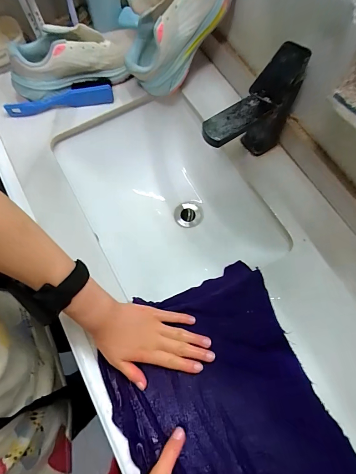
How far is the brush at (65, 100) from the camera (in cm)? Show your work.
Edge pixels: (3, 107), (112, 90)
Actual size across the view: about 21.1 cm
Apparent size = sqrt((112 - 3)^2 + (107 - 90)^2) = 110 px
Focal length: about 290 px
Depth = focal length * actual size / apparent size = 290 * 21.1 / 110 = 55.6 cm
